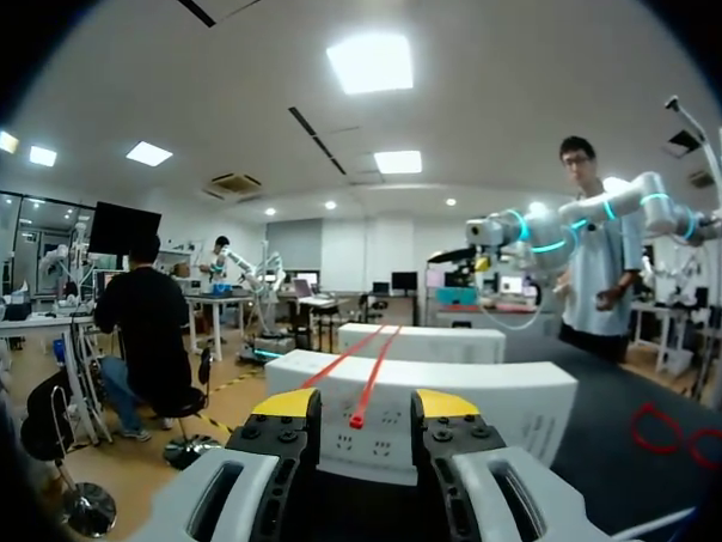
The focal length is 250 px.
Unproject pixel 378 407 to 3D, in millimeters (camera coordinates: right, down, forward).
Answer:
(13, 108, 180)

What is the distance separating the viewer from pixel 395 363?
232 millimetres

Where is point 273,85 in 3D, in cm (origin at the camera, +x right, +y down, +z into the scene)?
(-77.6, -162.7, 168.1)

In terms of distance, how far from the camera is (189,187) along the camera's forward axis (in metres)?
3.54

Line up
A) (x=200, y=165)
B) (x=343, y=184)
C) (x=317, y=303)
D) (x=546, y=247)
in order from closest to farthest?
(x=546, y=247)
(x=317, y=303)
(x=200, y=165)
(x=343, y=184)

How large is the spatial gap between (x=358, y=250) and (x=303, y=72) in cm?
402.2

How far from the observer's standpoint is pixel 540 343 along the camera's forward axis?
66.2cm

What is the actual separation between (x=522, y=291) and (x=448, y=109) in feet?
13.60

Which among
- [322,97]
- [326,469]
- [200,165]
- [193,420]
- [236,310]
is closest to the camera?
[326,469]

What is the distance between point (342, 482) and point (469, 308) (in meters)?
1.95

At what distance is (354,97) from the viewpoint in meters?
1.96

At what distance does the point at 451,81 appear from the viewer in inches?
64.52

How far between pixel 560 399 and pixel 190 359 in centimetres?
336.4

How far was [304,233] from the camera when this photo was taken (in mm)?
5619

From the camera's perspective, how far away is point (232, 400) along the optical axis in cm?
166.1

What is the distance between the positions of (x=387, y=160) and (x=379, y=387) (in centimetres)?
344.7

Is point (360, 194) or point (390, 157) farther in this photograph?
point (360, 194)

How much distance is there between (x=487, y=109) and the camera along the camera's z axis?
192.4 centimetres

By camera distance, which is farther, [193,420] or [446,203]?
[446,203]

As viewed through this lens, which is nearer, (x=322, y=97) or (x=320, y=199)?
(x=322, y=97)

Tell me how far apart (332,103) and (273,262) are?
90.68 inches

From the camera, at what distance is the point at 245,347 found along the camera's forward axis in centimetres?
271.5

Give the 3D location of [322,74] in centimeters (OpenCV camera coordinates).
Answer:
(-33.4, -163.1, 162.1)
